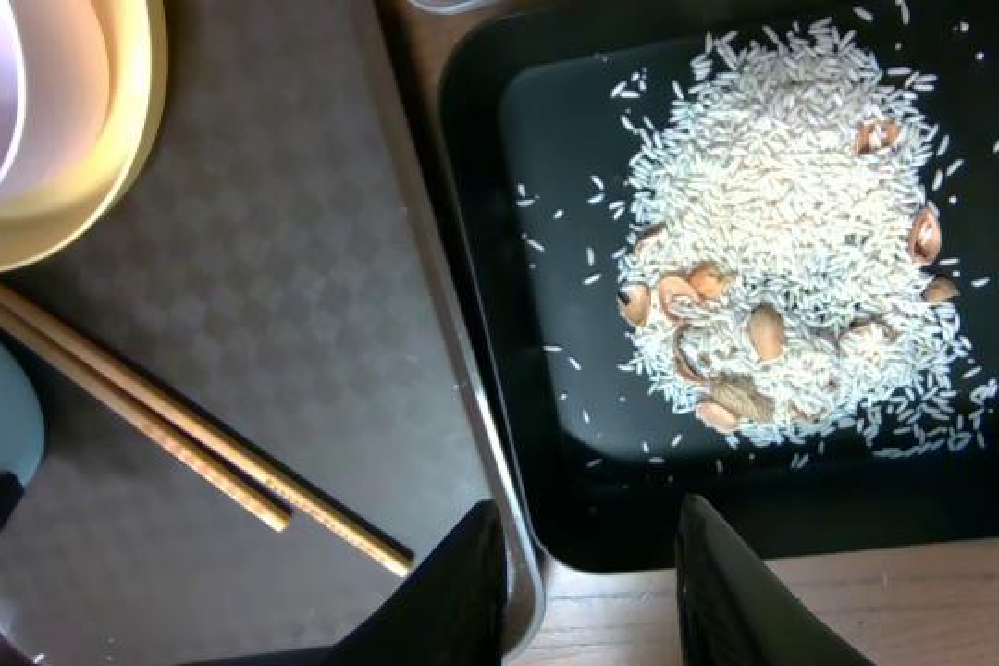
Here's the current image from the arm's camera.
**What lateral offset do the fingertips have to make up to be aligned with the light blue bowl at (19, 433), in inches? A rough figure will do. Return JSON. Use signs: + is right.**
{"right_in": -9}

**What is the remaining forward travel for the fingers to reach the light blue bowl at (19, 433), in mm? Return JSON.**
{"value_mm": 134}

